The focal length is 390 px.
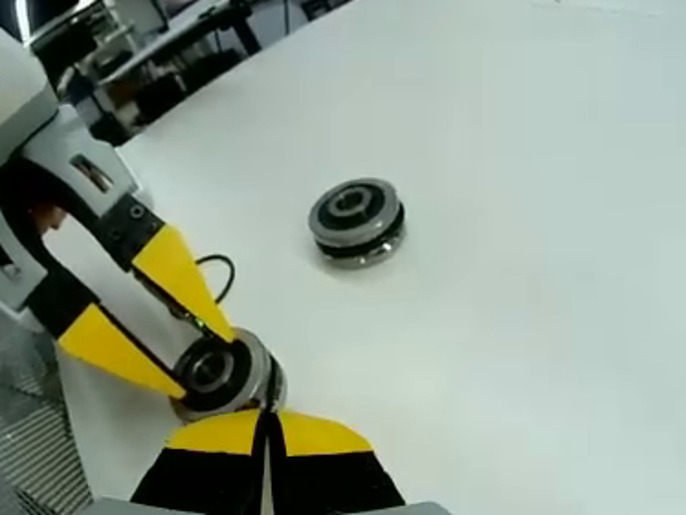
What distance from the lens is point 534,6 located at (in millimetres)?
353

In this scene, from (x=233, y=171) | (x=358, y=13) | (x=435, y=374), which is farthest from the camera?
(x=358, y=13)

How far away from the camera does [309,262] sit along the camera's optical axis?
7.19 inches

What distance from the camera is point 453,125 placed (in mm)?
225

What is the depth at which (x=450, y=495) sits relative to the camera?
0.308 feet

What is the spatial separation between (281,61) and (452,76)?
1.012 ft

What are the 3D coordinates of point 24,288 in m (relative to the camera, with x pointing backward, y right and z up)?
(-0.106, -0.113, -0.015)

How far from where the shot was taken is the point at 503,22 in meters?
0.336

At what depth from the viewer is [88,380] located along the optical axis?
0.168m

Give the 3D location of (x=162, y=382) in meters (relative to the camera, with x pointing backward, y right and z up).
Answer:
(-0.117, -0.059, -0.044)

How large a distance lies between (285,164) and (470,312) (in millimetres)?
174

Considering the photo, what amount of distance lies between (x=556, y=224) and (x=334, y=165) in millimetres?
139

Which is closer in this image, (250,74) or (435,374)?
(435,374)

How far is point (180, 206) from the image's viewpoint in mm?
271

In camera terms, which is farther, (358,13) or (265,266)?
(358,13)

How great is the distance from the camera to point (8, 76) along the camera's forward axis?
9.3 cm

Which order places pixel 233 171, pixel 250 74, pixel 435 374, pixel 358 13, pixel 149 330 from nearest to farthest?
pixel 435 374
pixel 149 330
pixel 233 171
pixel 250 74
pixel 358 13

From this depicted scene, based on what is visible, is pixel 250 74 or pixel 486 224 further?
pixel 250 74

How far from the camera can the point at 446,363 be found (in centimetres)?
12.5

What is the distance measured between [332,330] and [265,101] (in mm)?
311

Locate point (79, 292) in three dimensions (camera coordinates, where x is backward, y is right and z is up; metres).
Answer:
(-0.112, -0.090, -0.014)

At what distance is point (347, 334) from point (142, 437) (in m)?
0.097

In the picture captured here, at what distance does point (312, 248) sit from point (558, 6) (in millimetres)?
419
